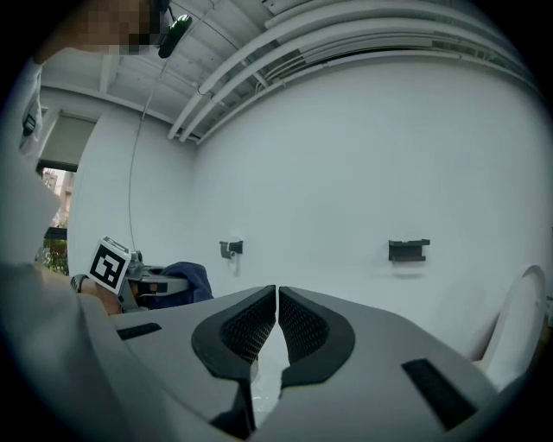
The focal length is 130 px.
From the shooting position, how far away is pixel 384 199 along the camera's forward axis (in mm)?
530

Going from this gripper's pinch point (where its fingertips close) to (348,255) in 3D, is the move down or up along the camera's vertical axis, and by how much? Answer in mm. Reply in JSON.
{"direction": "down", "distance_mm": 111}

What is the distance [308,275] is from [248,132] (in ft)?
4.330

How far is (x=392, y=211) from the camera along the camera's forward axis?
1.667ft

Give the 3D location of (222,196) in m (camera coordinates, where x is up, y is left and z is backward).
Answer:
(0.261, 0.545, -1.189)

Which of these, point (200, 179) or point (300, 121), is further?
point (200, 179)

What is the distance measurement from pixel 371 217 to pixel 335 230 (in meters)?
0.190

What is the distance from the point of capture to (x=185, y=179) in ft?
5.155

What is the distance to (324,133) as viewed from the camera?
2.330 ft

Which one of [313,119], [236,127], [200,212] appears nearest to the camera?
[313,119]

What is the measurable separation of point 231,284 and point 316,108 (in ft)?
5.093

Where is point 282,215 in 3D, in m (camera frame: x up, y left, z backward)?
(0.051, -0.020, -0.829)

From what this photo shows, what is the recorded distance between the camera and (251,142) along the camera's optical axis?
1056mm

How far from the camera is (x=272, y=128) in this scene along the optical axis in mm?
937

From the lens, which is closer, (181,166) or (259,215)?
(259,215)

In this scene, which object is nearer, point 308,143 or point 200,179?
point 308,143

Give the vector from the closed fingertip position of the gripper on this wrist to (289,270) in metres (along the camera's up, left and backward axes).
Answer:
(-0.236, -0.068, -0.665)

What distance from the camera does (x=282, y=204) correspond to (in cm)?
83.5

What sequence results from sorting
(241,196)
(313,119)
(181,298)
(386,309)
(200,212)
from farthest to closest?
(200,212) > (241,196) > (313,119) > (386,309) > (181,298)

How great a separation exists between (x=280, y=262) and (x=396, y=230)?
662 mm

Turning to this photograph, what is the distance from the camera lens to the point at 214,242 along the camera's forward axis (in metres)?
1.201

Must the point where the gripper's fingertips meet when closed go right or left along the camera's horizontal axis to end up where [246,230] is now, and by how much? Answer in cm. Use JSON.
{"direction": "left", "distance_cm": 24.0}

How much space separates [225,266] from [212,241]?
1.037 ft

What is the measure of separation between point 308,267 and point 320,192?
0.432 m

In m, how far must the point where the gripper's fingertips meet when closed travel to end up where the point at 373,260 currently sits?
0.645

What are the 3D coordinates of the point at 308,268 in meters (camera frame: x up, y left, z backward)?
(-0.257, -0.169, -0.707)

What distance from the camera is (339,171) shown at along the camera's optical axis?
0.659 metres
